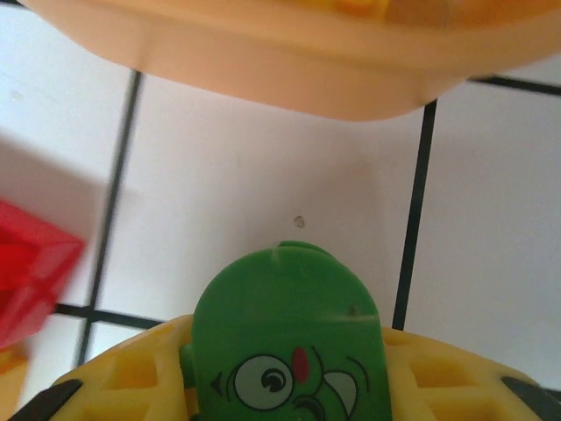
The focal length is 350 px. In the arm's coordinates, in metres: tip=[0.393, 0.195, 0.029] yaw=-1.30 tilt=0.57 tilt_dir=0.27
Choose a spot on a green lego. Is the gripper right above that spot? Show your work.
Green lego: at (285, 343)
Where the gripper would land: (287, 342)
Gap right in the picture: about 0.000 m
Gap up in the picture: about 0.007 m
Picture right, in the arm's axes = (cos(yaw), sin(yaw)) = (cos(-1.30), sin(-1.30)) = (0.267, -0.964)
Picture up, in the arm's axes = (-sin(yaw), cos(yaw)) = (0.964, 0.267)
Move = gap right * picture right + gap up * picture up = 0.000 * (0.267, -0.964) + 0.007 * (0.964, 0.267) = (0.007, 0.002) m
Goal = tip + move = (0.393, 0.195) + (0.007, 0.002) = (0.400, 0.197) m
Length of the move = sqrt(0.007^2 + 0.002^2) = 0.007 m
Lined up (within 0.02 m)? 0.007 < 0.02, so yes
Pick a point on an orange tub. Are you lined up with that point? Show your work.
Orange tub: at (280, 61)
Where the gripper would land: (287, 342)
Gap right in the picture: about 0.000 m
Gap up in the picture: about 0.060 m
Picture right, in the arm's axes = (cos(yaw), sin(yaw)) = (cos(-1.30), sin(-1.30)) = (0.267, -0.964)
Picture up, in the arm's axes = (-sin(yaw), cos(yaw)) = (0.964, 0.267)
Move = gap right * picture right + gap up * picture up = 0.000 * (0.267, -0.964) + 0.060 * (0.964, 0.267) = (0.058, 0.016) m
Goal = tip + move = (0.393, 0.195) + (0.058, 0.016) = (0.451, 0.211) m
Length of the move = sqrt(0.058^2 + 0.016^2) = 0.060 m
Lined up (within 0.02 m)? 0.060 >= 0.02, so no
